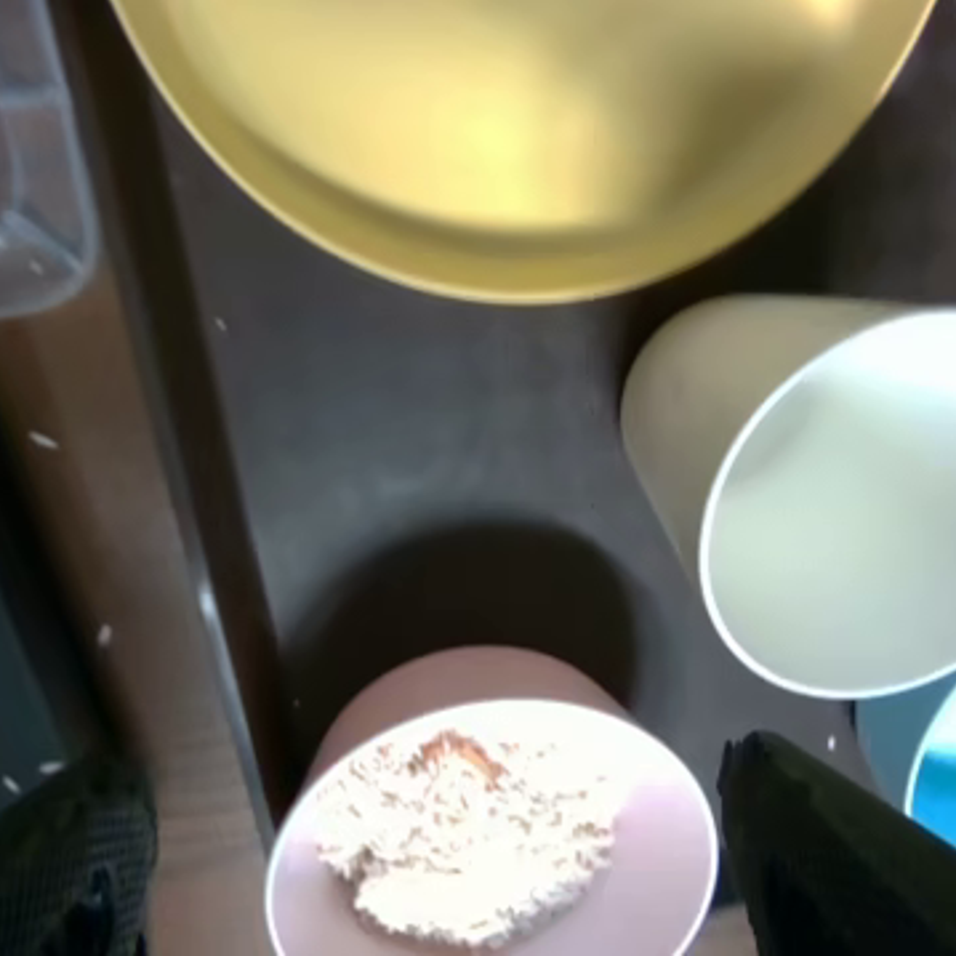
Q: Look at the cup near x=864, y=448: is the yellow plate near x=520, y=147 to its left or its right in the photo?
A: left
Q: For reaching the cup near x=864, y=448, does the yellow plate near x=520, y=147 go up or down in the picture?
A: down
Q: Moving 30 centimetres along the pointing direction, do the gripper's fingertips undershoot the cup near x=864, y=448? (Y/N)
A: N
